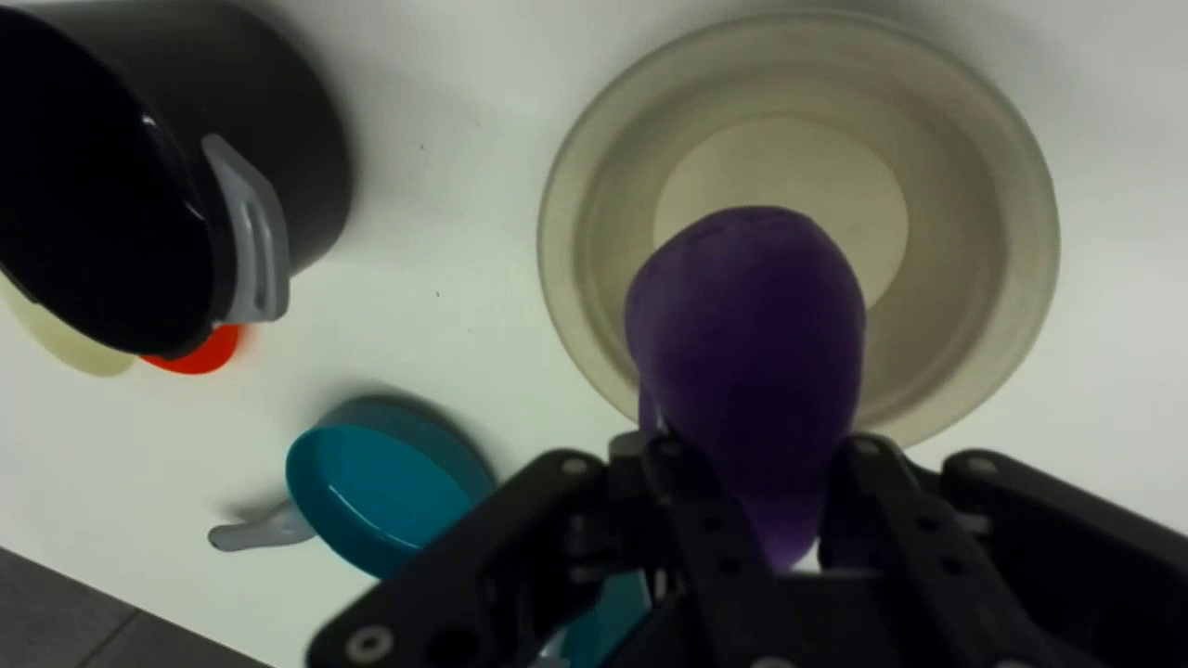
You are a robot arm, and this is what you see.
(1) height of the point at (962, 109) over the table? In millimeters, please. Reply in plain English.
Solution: Relative to the table, the height of the point at (962, 109) is 34 mm.
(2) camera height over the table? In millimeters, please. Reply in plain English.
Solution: The camera is 238 mm above the table.
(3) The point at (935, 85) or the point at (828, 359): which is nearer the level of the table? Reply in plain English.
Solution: Of the point at (935, 85) and the point at (828, 359), the point at (935, 85) is lower.
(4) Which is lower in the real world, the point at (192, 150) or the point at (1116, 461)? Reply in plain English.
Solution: The one that's lower is the point at (1116, 461).
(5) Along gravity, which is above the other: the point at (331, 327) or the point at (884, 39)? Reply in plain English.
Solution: Of the point at (331, 327) and the point at (884, 39), the point at (884, 39) is higher.
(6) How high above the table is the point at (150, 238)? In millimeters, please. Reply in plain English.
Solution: The point at (150, 238) is 44 mm above the table.
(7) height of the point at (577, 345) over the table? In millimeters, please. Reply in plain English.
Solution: Relative to the table, the height of the point at (577, 345) is 36 mm.
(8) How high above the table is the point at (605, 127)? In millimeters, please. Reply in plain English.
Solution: Relative to the table, the height of the point at (605, 127) is 27 mm.
